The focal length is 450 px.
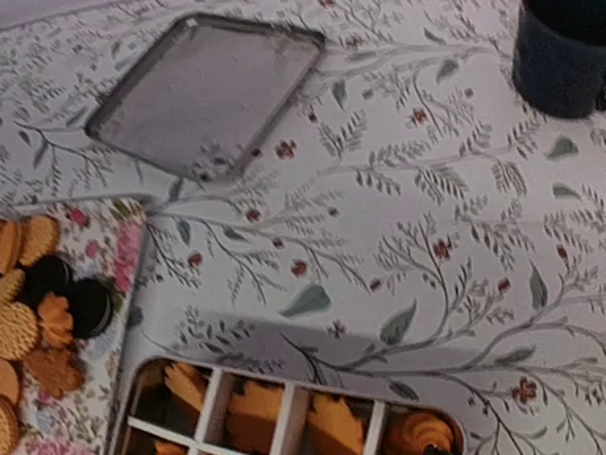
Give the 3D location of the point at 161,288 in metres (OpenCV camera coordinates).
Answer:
(-0.103, 0.044, 0.312)

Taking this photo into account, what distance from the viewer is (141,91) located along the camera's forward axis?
41.2 centimetres

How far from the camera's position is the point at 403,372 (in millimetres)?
258

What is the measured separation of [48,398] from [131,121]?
0.842 feet

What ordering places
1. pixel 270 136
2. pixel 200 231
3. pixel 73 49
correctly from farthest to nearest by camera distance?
pixel 73 49
pixel 270 136
pixel 200 231

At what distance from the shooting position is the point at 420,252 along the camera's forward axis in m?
0.29

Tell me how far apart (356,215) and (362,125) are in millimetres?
80

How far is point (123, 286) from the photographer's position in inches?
12.39

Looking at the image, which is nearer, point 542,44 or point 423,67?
point 542,44

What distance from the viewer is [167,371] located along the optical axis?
23.7 cm

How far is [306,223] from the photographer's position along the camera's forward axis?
31.5cm

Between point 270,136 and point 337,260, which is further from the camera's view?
point 270,136

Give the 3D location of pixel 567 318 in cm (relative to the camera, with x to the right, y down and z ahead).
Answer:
(17.1, 5.6, 25.1)

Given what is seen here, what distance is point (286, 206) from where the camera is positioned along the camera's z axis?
324mm

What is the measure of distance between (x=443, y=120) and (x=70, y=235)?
1.052 feet

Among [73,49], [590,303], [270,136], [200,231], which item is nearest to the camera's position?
[590,303]

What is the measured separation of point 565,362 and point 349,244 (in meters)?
0.16

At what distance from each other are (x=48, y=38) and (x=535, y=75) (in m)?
0.60

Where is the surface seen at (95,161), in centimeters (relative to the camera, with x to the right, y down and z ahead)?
(-19.2, -6.3, 38.5)

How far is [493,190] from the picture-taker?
0.987ft

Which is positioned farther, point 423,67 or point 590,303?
point 423,67

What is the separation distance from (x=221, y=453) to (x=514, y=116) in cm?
31.6

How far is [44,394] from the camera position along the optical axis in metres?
0.28
